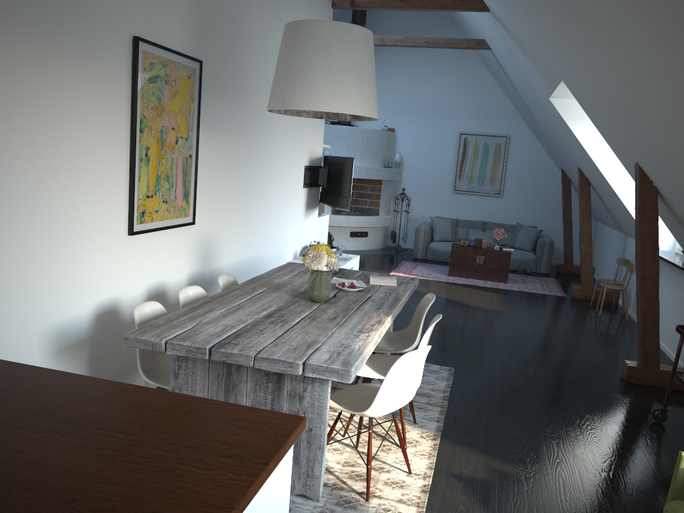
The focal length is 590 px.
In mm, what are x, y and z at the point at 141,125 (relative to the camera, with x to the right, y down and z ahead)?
(-1225, -797, 3614)

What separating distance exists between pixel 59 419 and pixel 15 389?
28 cm

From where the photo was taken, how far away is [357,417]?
3953mm

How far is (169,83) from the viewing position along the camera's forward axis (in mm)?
3856

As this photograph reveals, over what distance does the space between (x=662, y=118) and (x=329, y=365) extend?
8.36ft

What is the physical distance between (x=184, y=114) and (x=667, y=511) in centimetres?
357

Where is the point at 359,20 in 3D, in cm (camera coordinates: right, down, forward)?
(32, -443, 1112)

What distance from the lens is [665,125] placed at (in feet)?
11.8

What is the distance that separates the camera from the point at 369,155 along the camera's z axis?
11249mm

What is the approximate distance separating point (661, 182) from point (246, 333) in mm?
3489

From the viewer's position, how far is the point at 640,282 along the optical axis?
4.98m

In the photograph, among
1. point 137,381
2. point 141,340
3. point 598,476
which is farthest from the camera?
point 137,381

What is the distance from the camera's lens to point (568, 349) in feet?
19.4

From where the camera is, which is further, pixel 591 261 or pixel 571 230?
pixel 571 230

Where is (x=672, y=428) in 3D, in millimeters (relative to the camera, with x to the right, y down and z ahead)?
(2344, 1221, 4203)

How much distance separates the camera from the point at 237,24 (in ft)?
15.7

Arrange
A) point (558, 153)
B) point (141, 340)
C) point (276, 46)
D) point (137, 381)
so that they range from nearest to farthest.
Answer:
point (141, 340) → point (137, 381) → point (276, 46) → point (558, 153)

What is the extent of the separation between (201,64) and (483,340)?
3740 millimetres

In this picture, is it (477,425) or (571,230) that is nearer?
(477,425)

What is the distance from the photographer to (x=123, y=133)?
11.5 ft

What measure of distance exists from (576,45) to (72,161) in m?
3.48

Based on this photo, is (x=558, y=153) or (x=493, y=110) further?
(x=493, y=110)

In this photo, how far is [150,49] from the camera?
11.8 ft
